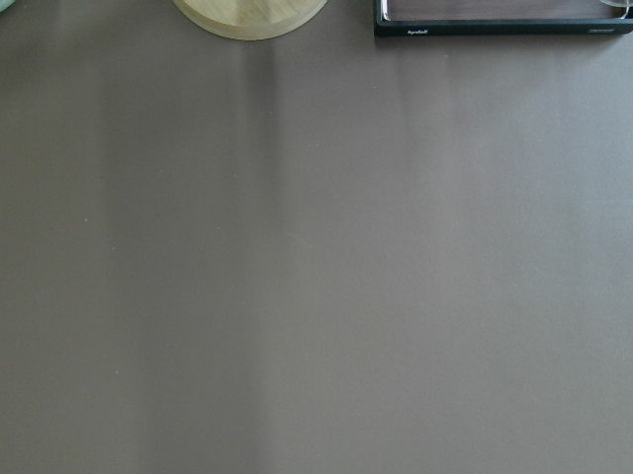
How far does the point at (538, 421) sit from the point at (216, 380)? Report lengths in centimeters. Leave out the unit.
24.7
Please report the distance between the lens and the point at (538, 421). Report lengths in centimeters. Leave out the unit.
34.7
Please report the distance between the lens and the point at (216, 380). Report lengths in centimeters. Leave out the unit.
34.8
